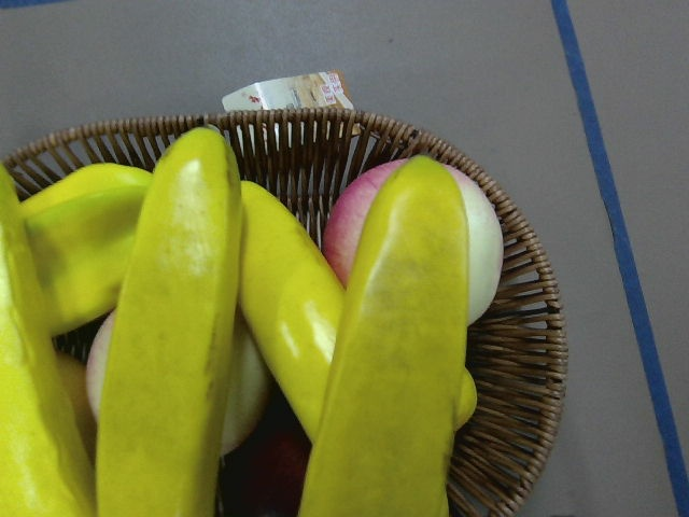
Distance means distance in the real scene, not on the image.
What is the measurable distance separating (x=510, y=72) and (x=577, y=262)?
0.394 feet

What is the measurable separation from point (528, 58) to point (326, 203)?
154 mm

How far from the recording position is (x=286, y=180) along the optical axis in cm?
26.8

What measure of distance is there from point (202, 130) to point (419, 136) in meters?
0.106

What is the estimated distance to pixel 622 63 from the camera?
0.305 metres

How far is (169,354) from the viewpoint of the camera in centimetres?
16.1

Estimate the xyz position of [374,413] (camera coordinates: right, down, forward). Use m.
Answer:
(0.008, 0.045, 0.143)

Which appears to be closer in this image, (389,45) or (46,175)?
(46,175)

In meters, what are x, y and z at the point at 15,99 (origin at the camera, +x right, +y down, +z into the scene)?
(-0.191, -0.091, 0.286)

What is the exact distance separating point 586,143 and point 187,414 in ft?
0.870

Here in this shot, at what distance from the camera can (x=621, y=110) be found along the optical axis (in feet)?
0.986

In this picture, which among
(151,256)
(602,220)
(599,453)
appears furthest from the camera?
(602,220)

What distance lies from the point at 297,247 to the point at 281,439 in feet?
0.257

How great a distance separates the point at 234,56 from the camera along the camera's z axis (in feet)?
0.970

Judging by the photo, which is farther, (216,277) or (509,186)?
(509,186)

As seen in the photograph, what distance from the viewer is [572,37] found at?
0.306 meters

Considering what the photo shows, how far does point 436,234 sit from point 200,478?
10.9cm

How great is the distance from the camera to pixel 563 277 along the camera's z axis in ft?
0.931

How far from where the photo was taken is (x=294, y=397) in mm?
170

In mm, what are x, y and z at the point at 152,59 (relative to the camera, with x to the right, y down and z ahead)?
(-114, -116, 293)

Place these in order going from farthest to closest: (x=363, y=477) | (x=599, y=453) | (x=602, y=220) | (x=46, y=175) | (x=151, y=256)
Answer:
(x=602, y=220), (x=599, y=453), (x=46, y=175), (x=151, y=256), (x=363, y=477)

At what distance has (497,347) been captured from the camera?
25.4 cm

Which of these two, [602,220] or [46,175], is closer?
[46,175]
